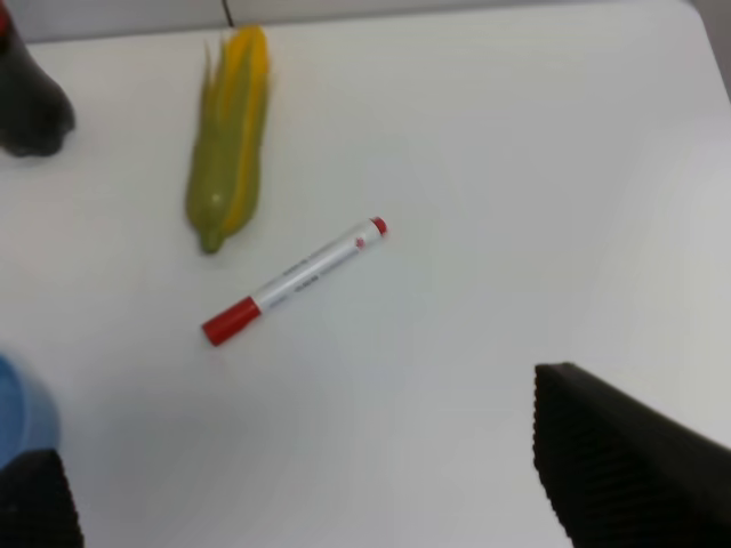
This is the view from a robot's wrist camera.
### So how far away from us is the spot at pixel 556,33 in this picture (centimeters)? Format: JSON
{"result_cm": 58.1}

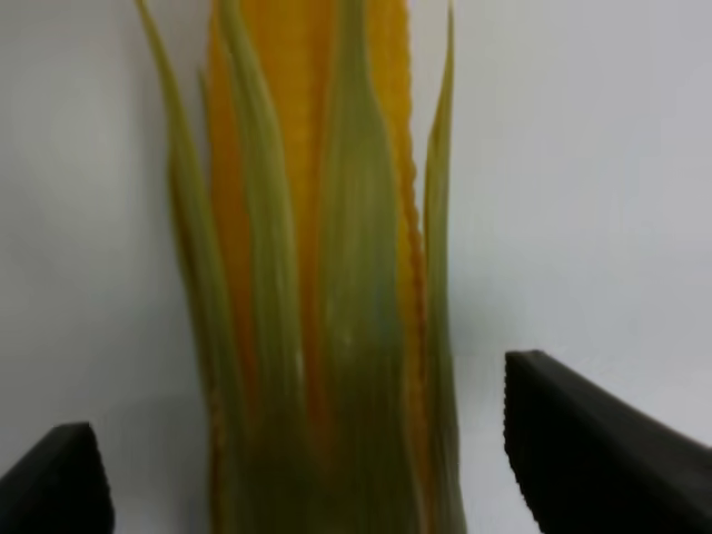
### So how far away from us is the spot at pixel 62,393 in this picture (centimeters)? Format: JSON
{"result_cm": 15.0}

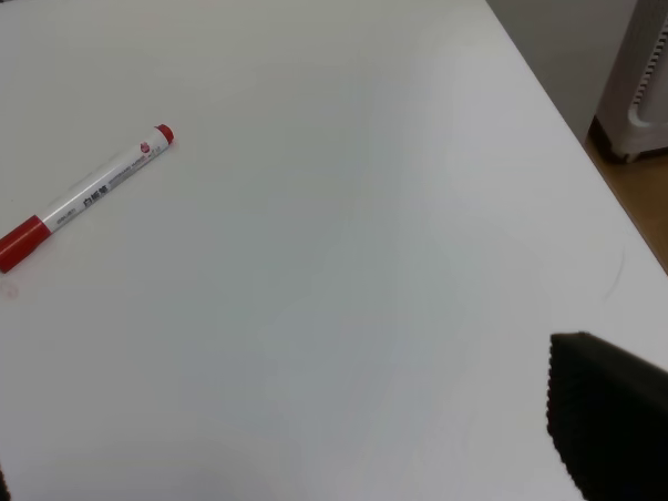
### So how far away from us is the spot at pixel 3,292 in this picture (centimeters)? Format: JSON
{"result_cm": 41.8}

